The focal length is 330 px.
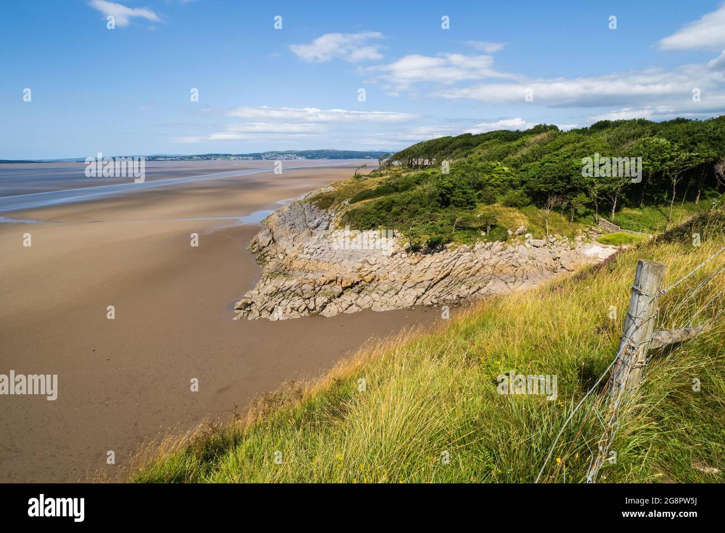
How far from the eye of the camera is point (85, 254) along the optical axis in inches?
815

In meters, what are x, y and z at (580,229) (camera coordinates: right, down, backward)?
(11.52, -1.93, -17.61)

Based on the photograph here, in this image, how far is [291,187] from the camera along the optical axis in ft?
171

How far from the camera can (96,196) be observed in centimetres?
4266

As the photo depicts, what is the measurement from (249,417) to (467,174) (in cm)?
1999

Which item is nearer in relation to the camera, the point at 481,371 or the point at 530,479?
the point at 530,479

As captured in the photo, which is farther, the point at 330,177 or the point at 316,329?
the point at 330,177

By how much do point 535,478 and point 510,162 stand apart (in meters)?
25.0

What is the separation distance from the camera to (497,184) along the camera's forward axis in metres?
21.2

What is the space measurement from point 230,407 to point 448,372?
6.75 metres

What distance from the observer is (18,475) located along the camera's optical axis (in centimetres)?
702

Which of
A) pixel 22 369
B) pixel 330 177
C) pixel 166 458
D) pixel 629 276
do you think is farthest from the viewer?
pixel 330 177

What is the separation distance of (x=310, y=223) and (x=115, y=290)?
1120 centimetres

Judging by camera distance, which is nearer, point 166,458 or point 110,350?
point 166,458

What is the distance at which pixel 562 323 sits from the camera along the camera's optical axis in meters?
5.08

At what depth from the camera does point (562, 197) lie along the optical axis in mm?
18562

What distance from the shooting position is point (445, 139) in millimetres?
43594

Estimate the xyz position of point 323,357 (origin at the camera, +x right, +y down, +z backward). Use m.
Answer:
(-1.30, 3.02, -11.03)

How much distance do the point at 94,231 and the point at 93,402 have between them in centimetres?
2273

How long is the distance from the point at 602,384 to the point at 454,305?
11.0 m

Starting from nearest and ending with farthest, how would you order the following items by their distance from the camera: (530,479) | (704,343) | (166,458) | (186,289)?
(530,479) < (704,343) < (166,458) < (186,289)

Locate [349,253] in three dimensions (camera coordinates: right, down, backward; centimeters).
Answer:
(-67, -67, -1695)

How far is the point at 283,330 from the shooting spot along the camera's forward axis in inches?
500
